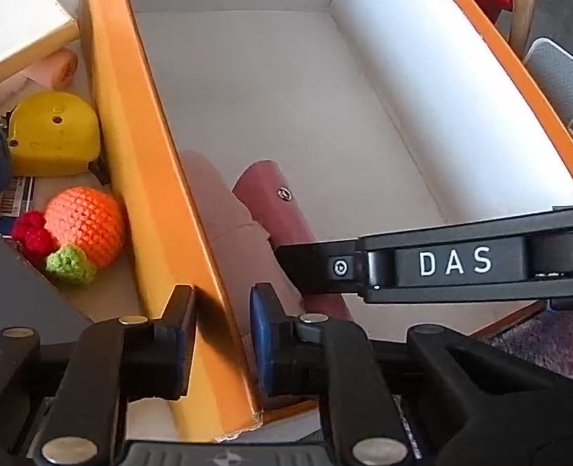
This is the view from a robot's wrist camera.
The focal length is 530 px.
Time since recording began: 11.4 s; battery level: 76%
**Assess if the point at x=34, y=122 is at a larger distance from the camera than the point at x=35, y=240. Write 1 for yes and 0 for no.**
1

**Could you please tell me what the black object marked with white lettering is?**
Part of the gripper

**Is the orange box @ x=148, y=122 or is the point at x=3, y=154 the farther one from the camera? Use a full sentence.**
Of the orange box @ x=148, y=122 and the point at x=3, y=154, the more distant from the viewpoint is the point at x=3, y=154.

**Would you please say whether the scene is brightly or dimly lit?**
Brightly lit

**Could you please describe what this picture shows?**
A black gripper reaches over a pale-lined container with orange edges holding pinkish items, with a yellow object and fuzzy orange, red and green items to the left.

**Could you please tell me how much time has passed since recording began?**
11.4 s

